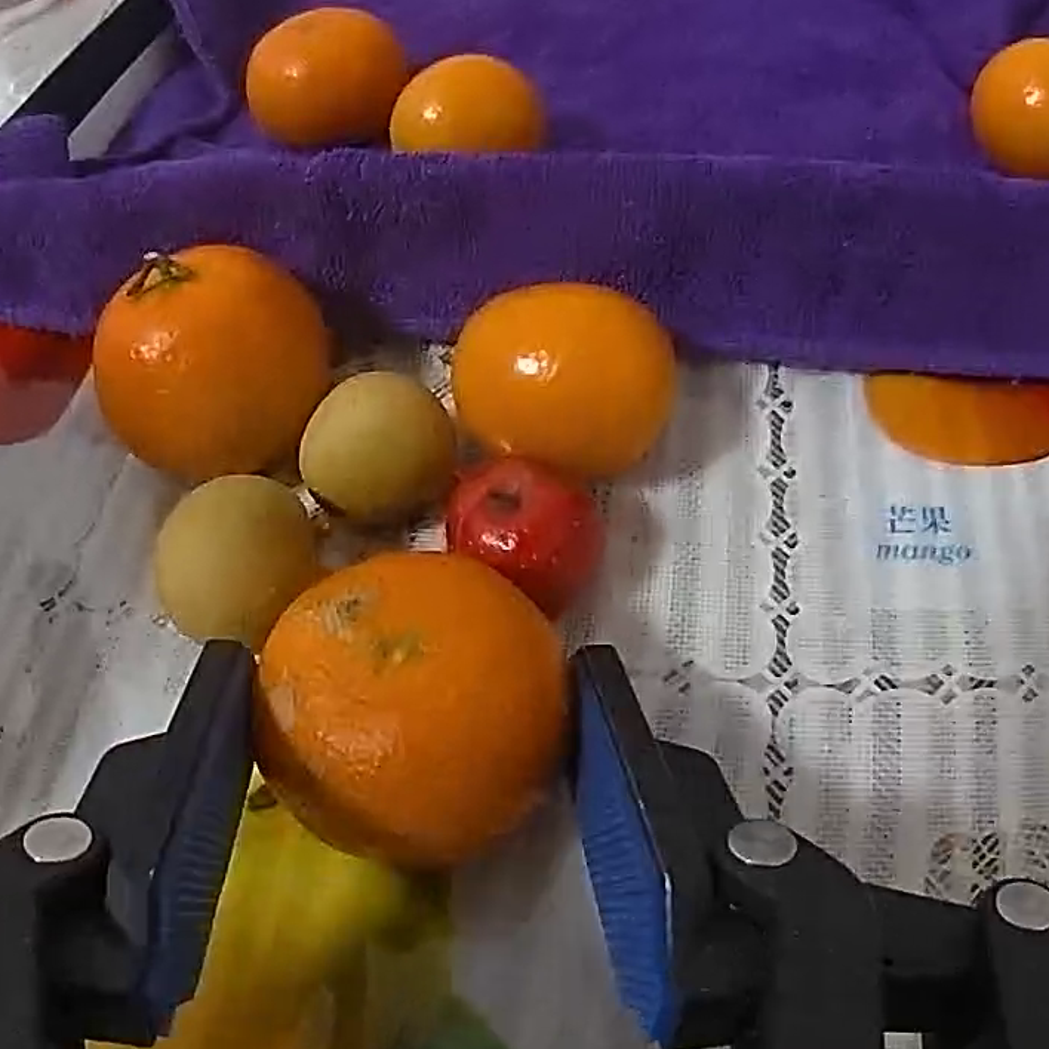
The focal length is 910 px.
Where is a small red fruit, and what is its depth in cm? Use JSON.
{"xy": [528, 529], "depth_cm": 12.6}
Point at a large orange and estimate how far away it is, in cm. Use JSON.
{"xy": [412, 704], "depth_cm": 9.7}
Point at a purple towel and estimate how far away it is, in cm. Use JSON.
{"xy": [691, 260], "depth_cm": 14.6}
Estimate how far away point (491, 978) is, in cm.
10.2
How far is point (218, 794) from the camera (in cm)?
8.5
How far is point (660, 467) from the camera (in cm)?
14.9
